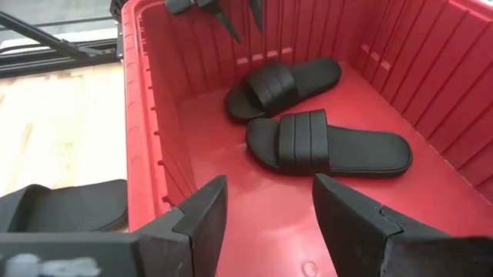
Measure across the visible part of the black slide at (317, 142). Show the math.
Physical size ~ 25.4 cm
Edge pixels: (246, 140), (409, 145)
Size in the image = sqrt((409 - 246)**2 + (145 - 140)**2) = 163 px
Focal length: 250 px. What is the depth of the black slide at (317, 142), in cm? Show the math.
Depth = focal length * physical size / size in the image = 250 * 25.4 / 163 = 39.0 cm
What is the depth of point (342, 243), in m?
0.081
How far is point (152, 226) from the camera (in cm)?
6.2
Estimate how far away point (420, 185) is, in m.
0.372
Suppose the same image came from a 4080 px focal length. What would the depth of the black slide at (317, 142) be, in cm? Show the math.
Depth = focal length * physical size / size in the image = 4080 * 25.4 / 163 = 635.8 cm
